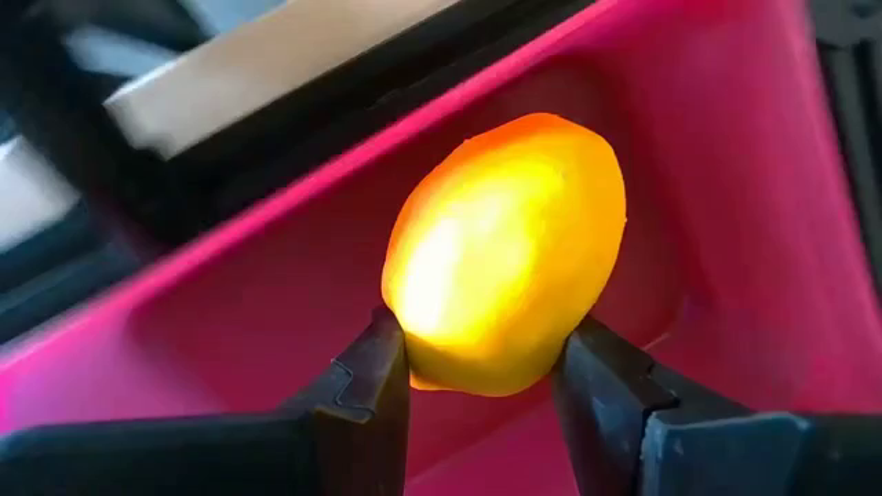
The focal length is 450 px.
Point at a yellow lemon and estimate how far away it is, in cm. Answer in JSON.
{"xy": [503, 255], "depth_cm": 8.5}
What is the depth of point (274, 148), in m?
0.126
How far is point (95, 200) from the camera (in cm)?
10.2
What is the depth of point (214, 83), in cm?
12.9
